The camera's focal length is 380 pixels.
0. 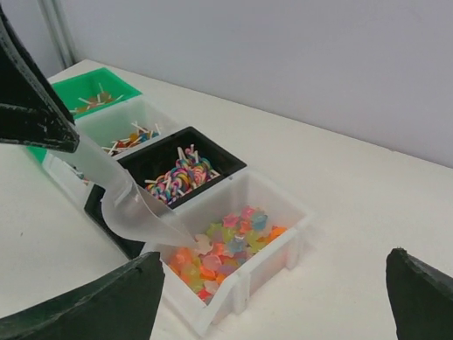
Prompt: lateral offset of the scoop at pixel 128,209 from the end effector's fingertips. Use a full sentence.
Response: The left/right displacement of the scoop at pixel 128,209 relative to the tool tip is 121 mm left.

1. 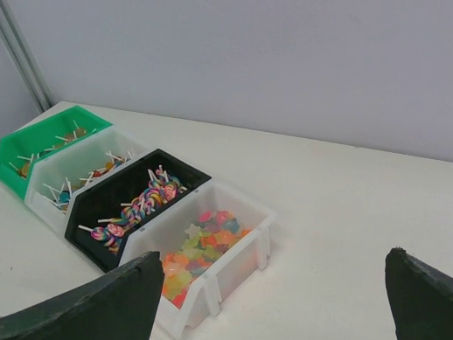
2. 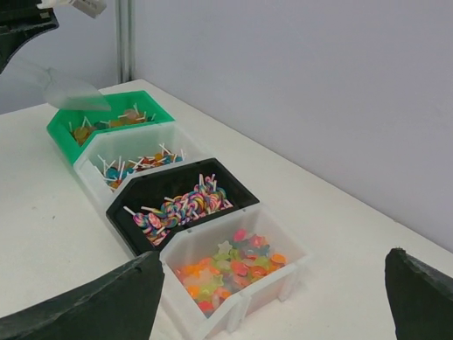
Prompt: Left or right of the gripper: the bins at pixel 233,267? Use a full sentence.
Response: To bring the tool in line with the bins at pixel 233,267, nudge it left.

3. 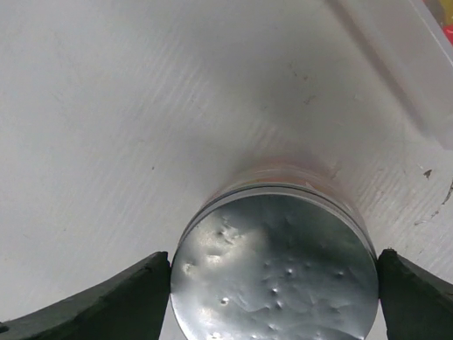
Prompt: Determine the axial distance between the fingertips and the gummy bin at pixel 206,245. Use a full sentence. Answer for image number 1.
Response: Ignoring sideways offset, the gummy bin at pixel 206,245 is ahead of the fingertips along the gripper's pointing direction by 208 mm.

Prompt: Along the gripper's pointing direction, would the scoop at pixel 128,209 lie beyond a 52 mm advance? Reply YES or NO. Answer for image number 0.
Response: YES

